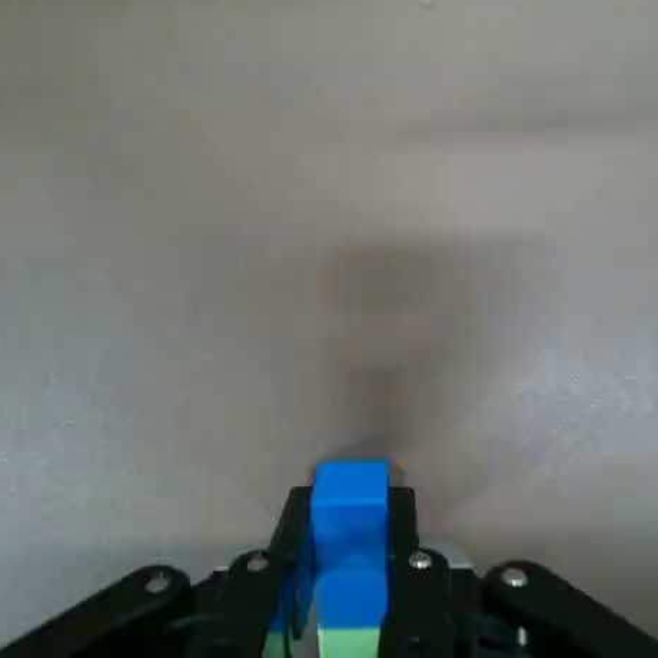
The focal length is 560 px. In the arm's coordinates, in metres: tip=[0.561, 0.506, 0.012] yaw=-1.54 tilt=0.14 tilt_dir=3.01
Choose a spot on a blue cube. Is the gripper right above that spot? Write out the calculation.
Blue cube: pixel (351, 491)
Spot straight below the gripper: (356, 511)
Offset right in the picture ≈ 0.000 m
Offset up in the picture ≈ 0.015 m
Picture right, in the arm's axes = (cos(yaw), sin(yaw)) = (cos(-1.54), sin(-1.54)) = (0.031, -1.000)
Picture up, in the arm's axes = (-sin(yaw), cos(yaw)) = (1.000, 0.031)
Move = offset right · picture right + offset up · picture up = 0.000 · (0.031, -1.000) + 0.015 · (1.000, 0.031) = (0.015, 0.000) m
New position = tip + move = (0.561, 0.506) + (0.015, 0.000) = (0.576, 0.506) m
Distance to move = √(0.015² + 0.000²) = 0.015 m
Lined up (within 0.02 m)? 0.015 < 0.02, so yes
